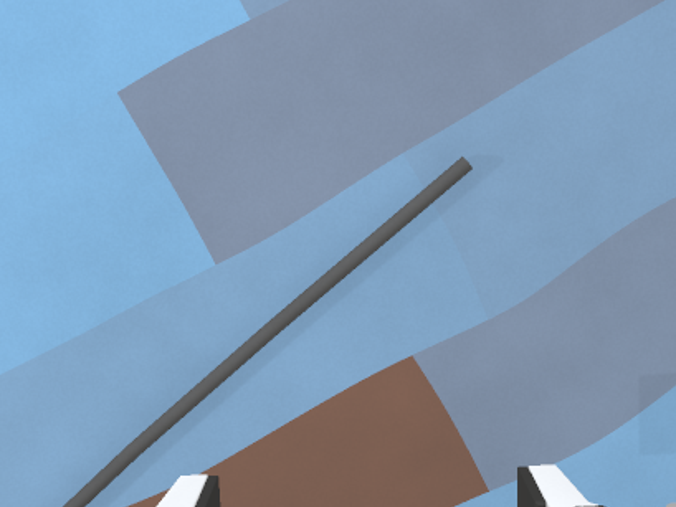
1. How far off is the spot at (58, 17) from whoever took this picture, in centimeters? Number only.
20.1
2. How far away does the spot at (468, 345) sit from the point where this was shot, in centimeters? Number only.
21.7
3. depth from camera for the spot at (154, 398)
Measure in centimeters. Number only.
21.6
